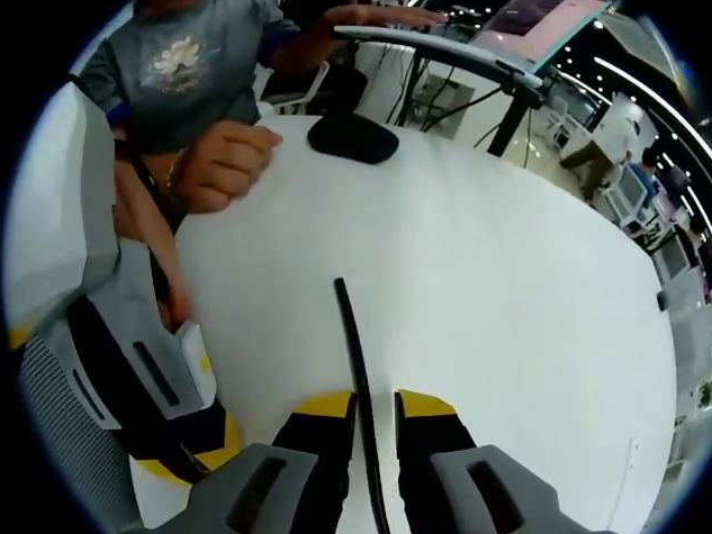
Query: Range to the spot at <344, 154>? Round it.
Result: about 23 cm
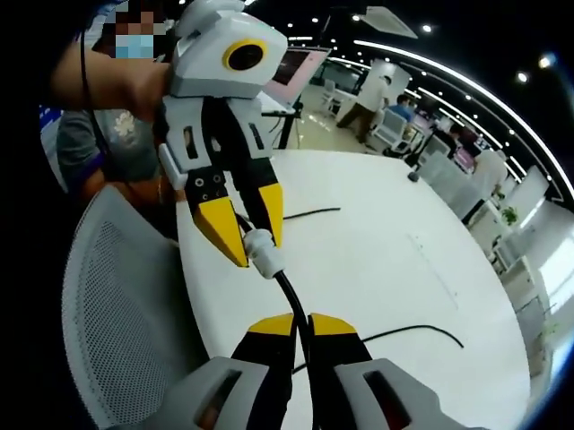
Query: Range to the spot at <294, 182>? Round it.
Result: about 52 cm
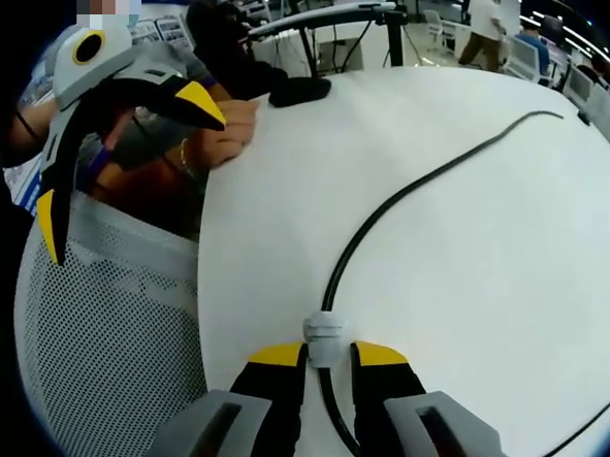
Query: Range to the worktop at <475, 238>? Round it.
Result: about 13 cm
